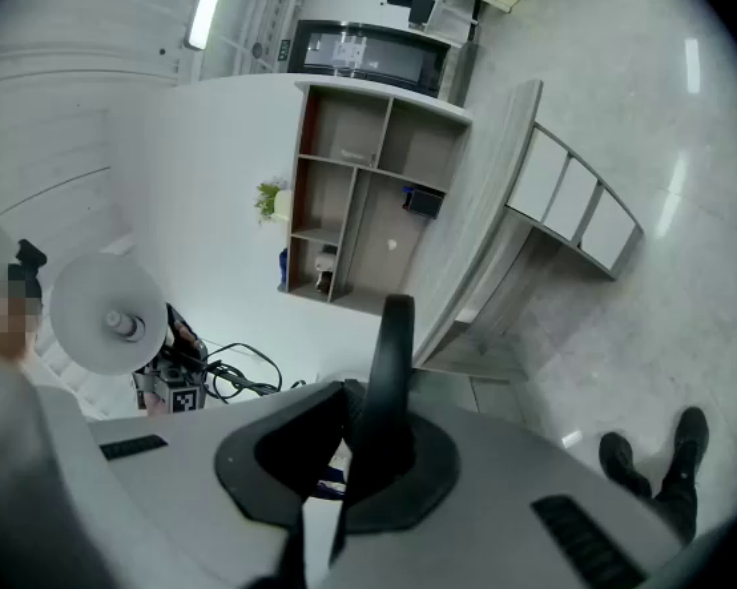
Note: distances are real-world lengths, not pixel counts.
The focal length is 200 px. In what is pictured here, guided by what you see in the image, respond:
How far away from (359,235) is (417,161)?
39.8cm

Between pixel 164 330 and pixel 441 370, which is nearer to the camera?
pixel 164 330

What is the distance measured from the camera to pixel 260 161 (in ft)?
2.332

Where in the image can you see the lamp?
(84, 317)

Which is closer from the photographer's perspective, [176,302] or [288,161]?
[288,161]

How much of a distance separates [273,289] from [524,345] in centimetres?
146.7

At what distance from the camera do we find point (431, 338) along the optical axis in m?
0.672

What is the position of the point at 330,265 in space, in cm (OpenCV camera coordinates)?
(-17.1, -13.3, 89.1)

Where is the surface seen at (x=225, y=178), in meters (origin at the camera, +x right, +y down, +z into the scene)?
(-0.688, -0.565, 0.747)

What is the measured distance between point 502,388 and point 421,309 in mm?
639

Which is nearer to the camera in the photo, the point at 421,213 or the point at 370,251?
the point at 421,213

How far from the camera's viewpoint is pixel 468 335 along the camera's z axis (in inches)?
39.45

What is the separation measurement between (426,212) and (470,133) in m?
0.312

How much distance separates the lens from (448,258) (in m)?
0.588

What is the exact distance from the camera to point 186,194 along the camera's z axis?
779 mm

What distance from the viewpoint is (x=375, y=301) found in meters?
1.064

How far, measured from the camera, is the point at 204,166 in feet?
2.303

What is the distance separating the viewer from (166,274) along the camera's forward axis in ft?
3.646
